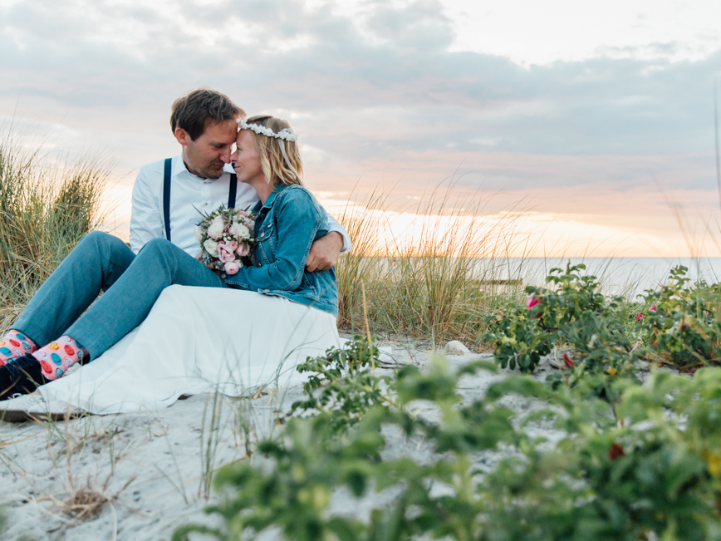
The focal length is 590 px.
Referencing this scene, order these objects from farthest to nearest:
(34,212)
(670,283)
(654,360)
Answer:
1. (34,212)
2. (670,283)
3. (654,360)

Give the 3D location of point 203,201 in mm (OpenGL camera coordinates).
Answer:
(-1108, 487, -4150)

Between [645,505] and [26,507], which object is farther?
[26,507]

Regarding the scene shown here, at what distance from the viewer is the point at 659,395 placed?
3.49ft

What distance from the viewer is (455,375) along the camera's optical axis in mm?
1009

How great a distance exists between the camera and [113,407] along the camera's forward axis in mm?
2606

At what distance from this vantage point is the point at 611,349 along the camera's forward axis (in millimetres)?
2499

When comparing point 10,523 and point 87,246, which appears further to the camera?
point 87,246

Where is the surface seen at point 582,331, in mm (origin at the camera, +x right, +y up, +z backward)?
(945, -260, -2506)

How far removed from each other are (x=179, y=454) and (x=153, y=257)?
1324 mm

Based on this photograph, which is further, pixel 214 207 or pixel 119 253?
pixel 214 207

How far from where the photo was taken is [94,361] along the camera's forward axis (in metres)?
2.90

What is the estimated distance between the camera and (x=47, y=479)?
2092 mm

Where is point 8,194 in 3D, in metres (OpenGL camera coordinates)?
(-3.29, 0.72, -5.53)

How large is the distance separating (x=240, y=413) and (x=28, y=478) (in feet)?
2.60

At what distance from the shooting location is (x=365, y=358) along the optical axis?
2.51 m

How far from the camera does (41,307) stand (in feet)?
10.1

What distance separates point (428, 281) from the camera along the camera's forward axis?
510 cm

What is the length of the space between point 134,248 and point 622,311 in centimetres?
326

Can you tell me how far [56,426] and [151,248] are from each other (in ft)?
3.31

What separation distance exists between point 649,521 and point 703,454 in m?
0.16

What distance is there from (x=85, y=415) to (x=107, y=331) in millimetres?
522

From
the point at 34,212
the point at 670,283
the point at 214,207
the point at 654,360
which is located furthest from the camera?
the point at 34,212
